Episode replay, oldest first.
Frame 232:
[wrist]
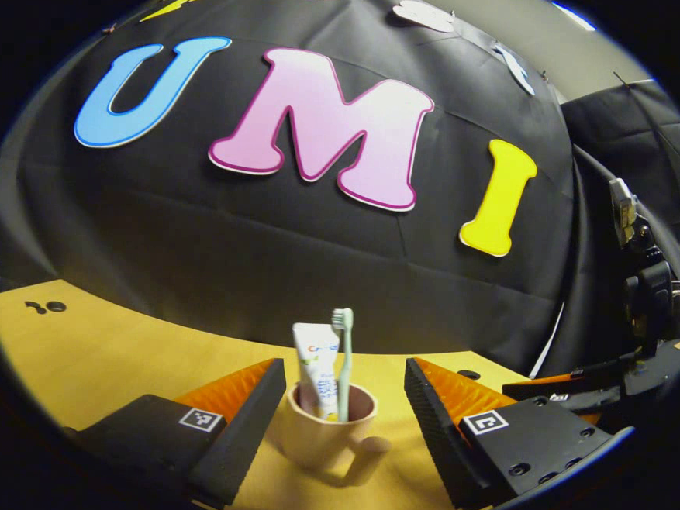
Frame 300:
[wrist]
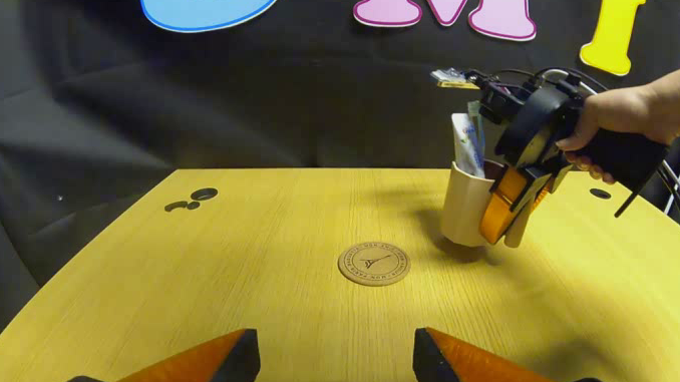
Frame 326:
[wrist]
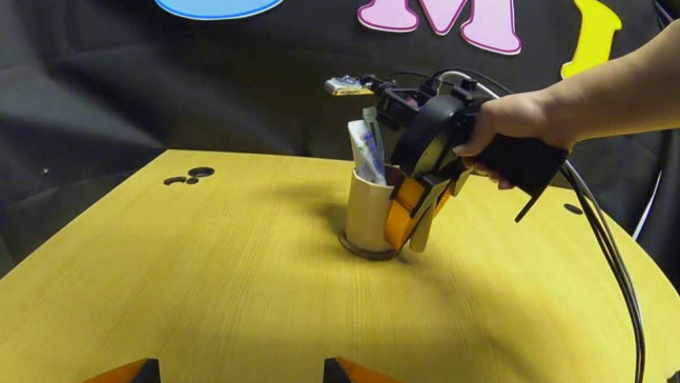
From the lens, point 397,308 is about 32 centimeters away.
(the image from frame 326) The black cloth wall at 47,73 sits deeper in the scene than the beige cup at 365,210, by 7 centimeters.
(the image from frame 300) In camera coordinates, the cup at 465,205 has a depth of 36 centimeters.
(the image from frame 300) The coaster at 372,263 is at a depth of 37 centimeters.
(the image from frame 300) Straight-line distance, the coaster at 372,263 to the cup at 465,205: 13 centimeters.
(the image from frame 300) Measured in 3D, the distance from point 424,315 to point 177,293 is 27 centimeters.
